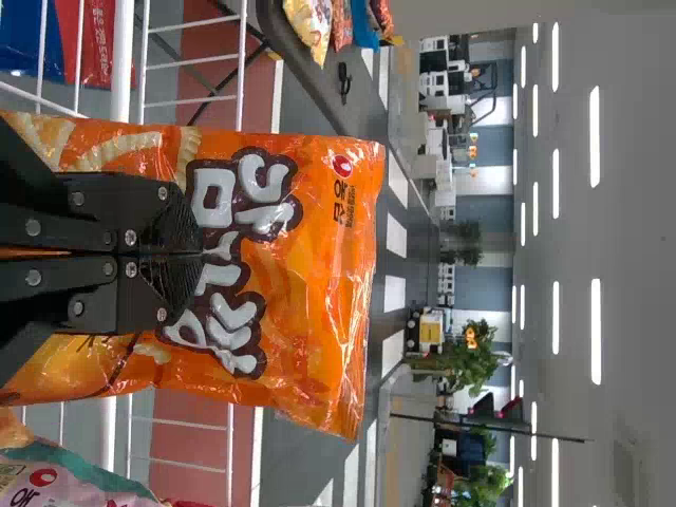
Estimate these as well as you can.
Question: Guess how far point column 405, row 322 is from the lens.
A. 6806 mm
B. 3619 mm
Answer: A. 6806 mm

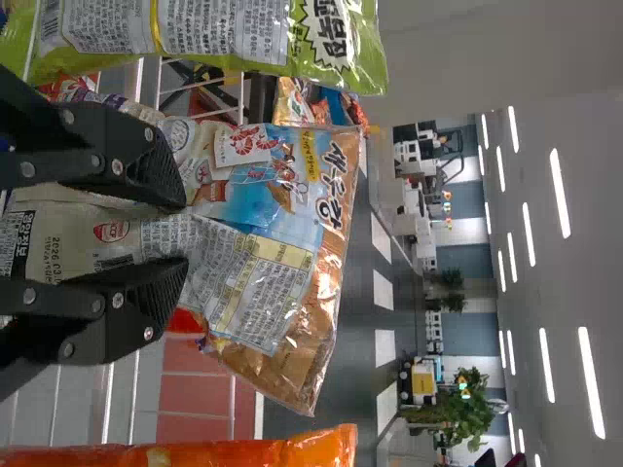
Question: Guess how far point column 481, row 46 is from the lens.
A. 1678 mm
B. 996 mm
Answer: A. 1678 mm

